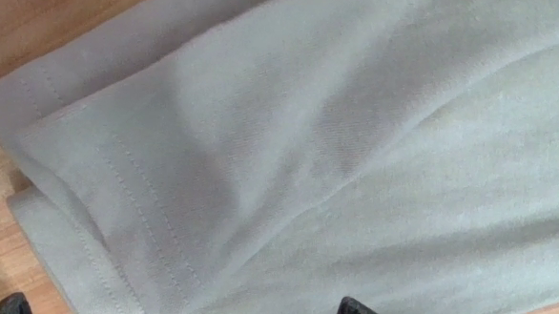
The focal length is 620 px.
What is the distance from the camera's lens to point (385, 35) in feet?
0.653

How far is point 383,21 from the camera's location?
198 mm

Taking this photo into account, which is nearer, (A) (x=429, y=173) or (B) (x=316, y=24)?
(B) (x=316, y=24)

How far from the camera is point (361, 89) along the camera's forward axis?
0.670ft

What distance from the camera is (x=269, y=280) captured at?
0.226 metres

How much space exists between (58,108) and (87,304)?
0.073 meters

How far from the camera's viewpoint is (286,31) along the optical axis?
0.193 metres

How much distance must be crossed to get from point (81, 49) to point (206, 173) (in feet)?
0.184

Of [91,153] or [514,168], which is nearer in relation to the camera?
[91,153]

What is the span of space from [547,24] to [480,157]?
0.145ft

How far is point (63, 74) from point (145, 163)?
38 mm

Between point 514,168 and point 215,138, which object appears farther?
point 514,168

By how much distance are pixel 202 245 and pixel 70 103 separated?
67 mm

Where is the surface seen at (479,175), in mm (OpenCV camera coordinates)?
(66, 7, 223)

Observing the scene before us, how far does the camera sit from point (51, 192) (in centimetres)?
19.9

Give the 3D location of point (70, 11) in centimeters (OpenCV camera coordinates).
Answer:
(-6.1, -4.2, 18.0)

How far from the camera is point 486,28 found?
20.4 cm

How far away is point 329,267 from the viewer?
228mm

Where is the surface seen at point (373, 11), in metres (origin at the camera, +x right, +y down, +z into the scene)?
(0.027, -0.042, 0.196)

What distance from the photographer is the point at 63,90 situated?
7.41 inches

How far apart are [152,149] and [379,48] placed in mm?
77
